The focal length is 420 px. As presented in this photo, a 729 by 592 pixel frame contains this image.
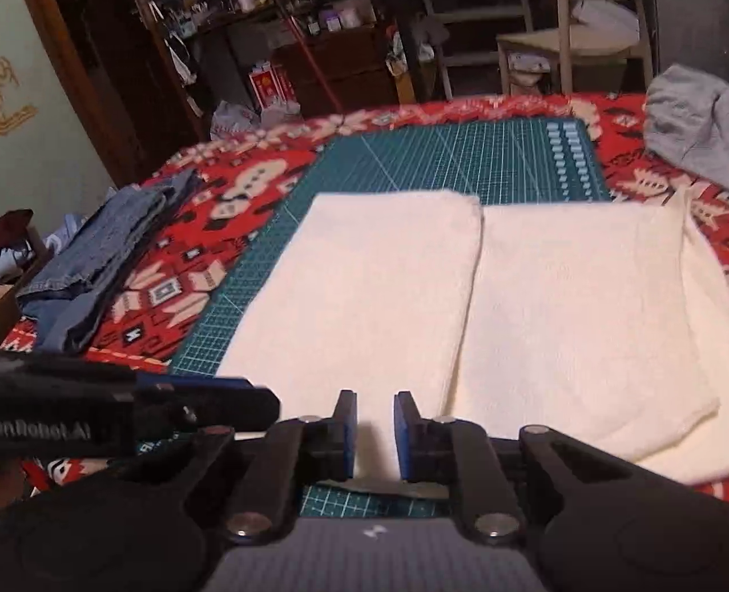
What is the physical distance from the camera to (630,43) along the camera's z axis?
2.790ft

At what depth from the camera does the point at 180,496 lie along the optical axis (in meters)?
0.060

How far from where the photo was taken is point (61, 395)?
0.094 m

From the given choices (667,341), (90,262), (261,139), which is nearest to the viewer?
(667,341)

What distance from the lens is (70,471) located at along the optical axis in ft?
0.738

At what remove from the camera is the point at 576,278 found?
0.213 m

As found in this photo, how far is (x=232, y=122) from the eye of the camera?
2001 mm

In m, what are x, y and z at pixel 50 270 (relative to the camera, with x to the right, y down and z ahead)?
(-0.386, -0.032, 0.416)

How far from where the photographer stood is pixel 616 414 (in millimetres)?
155

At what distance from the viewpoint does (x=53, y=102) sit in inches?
49.64

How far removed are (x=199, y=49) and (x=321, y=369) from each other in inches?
96.46

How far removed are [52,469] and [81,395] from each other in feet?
0.699

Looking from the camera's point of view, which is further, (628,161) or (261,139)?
(261,139)

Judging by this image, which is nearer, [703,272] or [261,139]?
[703,272]

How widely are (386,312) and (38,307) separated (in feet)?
1.393

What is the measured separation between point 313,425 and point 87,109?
191.4 cm

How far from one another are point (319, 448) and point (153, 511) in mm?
47

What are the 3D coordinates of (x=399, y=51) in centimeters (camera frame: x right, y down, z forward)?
(14.1, -100.6, 153.7)

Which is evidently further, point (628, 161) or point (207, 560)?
point (628, 161)

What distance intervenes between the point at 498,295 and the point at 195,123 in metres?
2.128

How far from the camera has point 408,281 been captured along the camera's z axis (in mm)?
237

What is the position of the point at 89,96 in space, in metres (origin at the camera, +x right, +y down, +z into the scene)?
(-1.172, -0.847, 1.373)

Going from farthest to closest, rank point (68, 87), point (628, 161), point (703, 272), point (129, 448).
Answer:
point (68, 87) → point (628, 161) → point (703, 272) → point (129, 448)
